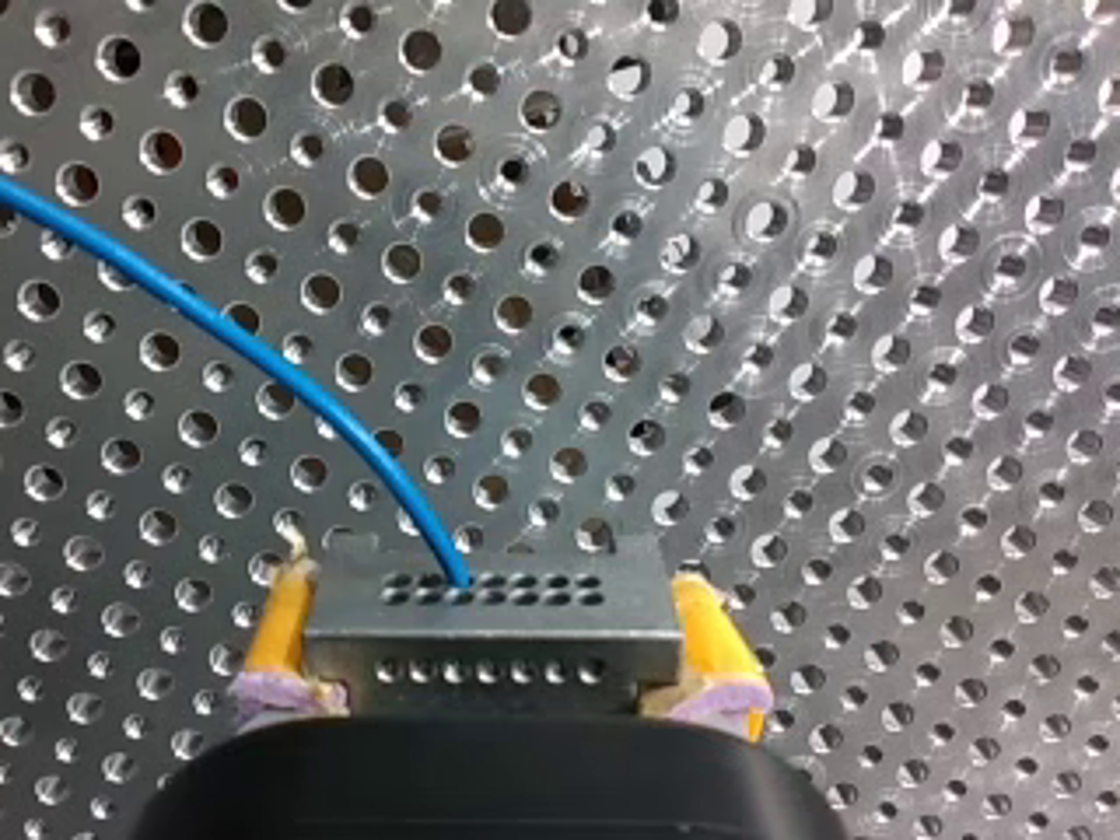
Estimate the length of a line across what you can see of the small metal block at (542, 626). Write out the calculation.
True size ≈ 3.9 cm
Edges: (309, 623), (677, 628)
Size in pixels = √((677 − 309)² + (628 − 623)²) = 368 px
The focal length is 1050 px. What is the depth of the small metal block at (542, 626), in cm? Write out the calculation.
Depth = focal length × true size ÷ size in pixels = 1050 × 3.9 ÷ 368 = 11.1 cm
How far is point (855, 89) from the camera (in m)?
0.23
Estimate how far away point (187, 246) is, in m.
0.24
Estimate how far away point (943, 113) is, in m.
0.23
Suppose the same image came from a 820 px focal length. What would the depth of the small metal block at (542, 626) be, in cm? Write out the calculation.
Depth = focal length × true size ÷ size in pixels = 820 × 3.9 ÷ 368 = 8.7 cm
